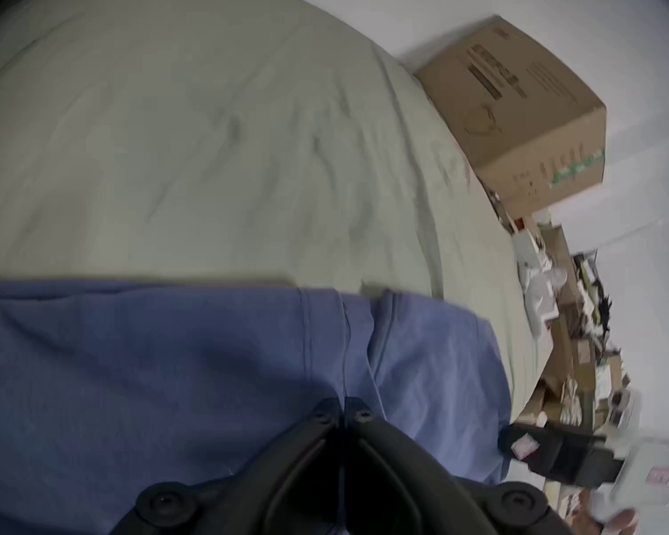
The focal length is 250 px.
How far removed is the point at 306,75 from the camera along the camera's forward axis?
221mm

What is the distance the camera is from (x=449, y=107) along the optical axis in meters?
0.712

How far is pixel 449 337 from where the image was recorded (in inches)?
6.96

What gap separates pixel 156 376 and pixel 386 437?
8.9cm

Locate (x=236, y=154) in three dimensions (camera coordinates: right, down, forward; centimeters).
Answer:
(-5.6, -6.6, 13.0)

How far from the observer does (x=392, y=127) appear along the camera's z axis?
29.9 cm

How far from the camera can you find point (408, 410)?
0.124 m

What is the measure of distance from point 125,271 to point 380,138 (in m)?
0.266

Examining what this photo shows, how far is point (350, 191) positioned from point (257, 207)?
0.258 feet

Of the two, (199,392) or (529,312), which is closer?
(199,392)

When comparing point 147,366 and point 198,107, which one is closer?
point 147,366

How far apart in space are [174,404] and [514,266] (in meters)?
0.704

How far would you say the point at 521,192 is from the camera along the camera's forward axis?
0.732 metres

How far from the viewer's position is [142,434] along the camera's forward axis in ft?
0.210

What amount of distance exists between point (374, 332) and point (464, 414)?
11.5 centimetres

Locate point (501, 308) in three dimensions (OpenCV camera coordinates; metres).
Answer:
(0.259, 0.057, 0.332)

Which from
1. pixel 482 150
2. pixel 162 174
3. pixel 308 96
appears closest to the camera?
pixel 162 174

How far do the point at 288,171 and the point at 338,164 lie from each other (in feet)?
0.170

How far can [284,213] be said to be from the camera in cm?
13.6

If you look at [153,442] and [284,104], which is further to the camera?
[284,104]

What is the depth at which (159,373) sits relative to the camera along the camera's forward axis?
0.257ft

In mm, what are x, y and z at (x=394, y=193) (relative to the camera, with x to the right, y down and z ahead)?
(54, -69, 223)

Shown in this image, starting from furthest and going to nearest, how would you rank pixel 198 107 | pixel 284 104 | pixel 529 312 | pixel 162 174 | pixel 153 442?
pixel 529 312
pixel 284 104
pixel 198 107
pixel 162 174
pixel 153 442
